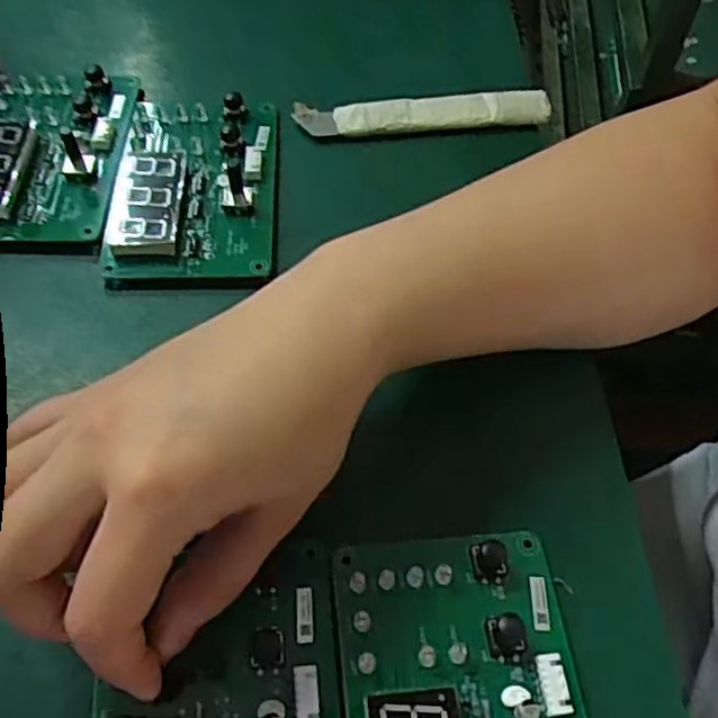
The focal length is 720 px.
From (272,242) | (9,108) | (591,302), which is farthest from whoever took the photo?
(9,108)

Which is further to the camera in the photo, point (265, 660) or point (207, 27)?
point (207, 27)

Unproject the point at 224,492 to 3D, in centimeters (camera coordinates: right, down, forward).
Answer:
(-3.7, 3.7, 20.1)

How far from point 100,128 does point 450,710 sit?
0.310m

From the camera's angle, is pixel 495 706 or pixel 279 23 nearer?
pixel 495 706

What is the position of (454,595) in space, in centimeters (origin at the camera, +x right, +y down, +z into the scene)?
(3.3, 8.2, 24.9)

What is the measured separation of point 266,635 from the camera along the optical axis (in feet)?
0.791

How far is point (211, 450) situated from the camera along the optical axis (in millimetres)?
198

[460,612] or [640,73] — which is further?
[640,73]

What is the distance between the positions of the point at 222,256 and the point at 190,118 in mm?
95

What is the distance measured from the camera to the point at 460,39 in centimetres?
52.5

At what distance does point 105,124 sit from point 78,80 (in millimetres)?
48

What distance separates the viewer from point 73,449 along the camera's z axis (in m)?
0.199

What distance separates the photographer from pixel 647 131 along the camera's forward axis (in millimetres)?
315

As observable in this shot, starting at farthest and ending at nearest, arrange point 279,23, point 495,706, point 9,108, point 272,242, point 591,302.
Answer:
point 279,23
point 9,108
point 272,242
point 591,302
point 495,706

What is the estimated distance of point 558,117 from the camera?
89.5 cm

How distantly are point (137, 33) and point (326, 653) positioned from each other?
0.386 metres

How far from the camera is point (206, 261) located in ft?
1.075

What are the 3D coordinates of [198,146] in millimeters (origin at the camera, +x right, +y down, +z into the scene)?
(-80, -106, 362)

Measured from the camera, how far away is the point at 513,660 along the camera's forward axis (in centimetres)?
23.8

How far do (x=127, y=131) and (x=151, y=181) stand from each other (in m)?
0.047

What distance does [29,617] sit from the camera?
0.204 meters

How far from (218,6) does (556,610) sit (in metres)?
0.483
